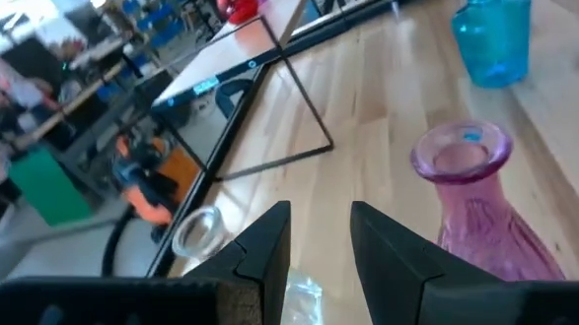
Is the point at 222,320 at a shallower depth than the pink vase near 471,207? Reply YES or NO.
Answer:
YES
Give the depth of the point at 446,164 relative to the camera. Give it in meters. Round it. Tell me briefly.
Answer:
Around 0.1m.
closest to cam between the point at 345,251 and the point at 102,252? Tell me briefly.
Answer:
The point at 345,251.
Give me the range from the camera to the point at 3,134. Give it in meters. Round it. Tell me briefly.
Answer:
Around 2.9m.
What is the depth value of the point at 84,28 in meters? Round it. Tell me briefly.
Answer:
3.9m from the camera.
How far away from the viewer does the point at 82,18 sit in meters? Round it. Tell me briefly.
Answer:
The camera is 3.9m from the point at 82,18.
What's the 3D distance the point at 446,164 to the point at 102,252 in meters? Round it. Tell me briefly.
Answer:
Somewhere around 2.7m.
